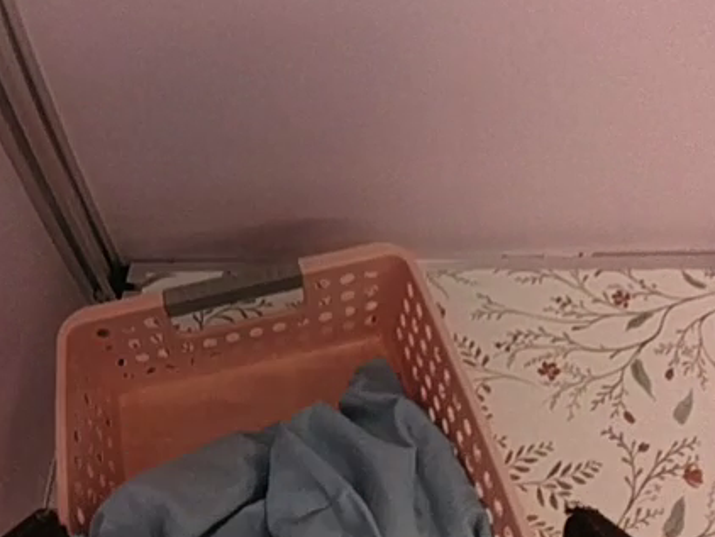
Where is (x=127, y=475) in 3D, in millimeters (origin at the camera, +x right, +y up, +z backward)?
(-139, -128, -321)

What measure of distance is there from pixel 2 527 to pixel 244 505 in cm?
17.3

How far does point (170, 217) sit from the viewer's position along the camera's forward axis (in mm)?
416

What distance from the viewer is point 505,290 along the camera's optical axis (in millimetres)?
422

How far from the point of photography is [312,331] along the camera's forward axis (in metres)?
0.365

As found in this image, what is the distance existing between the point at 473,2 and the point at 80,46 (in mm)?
229

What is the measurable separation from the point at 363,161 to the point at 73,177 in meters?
0.206

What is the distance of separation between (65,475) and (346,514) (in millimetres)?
138

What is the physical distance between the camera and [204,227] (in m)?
0.427

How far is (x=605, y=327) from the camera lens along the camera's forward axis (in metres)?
0.402

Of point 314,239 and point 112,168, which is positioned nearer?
point 112,168

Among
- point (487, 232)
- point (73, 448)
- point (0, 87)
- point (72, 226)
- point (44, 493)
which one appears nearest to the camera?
point (73, 448)

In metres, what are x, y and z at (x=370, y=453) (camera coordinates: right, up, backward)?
(0.007, -0.092, -0.278)

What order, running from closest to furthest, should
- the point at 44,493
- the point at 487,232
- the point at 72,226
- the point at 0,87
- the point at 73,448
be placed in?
the point at 73,448
the point at 0,87
the point at 44,493
the point at 72,226
the point at 487,232

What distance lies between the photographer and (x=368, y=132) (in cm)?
36.1

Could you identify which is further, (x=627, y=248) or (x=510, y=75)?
(x=627, y=248)

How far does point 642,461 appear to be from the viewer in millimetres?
337

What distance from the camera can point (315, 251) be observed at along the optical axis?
1.468ft

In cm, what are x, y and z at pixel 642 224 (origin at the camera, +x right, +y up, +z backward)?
(23.2, 3.4, -43.1)

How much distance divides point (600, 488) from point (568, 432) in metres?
0.043

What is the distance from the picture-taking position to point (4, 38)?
10.71 inches

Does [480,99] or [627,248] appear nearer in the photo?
[480,99]

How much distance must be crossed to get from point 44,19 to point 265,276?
7.99 inches
